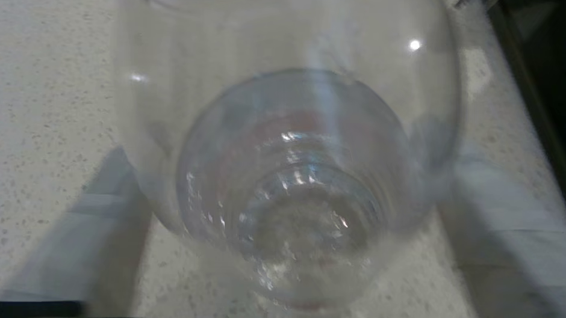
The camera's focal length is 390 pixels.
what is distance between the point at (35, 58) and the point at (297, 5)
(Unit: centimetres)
Just about 20.3 cm.
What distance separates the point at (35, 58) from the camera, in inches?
11.0 in or so.
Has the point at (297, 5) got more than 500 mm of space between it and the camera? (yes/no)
no
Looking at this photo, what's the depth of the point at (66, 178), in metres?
About 0.235 m from the camera.
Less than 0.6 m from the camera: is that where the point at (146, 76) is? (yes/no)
yes
